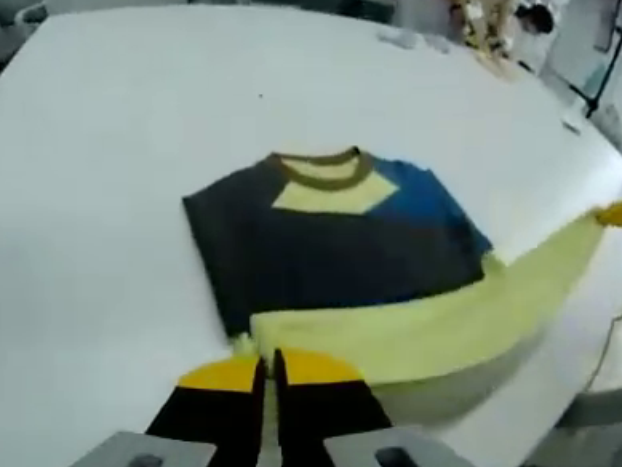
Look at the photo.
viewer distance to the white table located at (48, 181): 28.9cm
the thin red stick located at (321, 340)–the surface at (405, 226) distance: no thin red stick in this image
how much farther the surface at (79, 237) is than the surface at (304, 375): 17.3cm
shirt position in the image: (328, 242)
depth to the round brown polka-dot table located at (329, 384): not in view
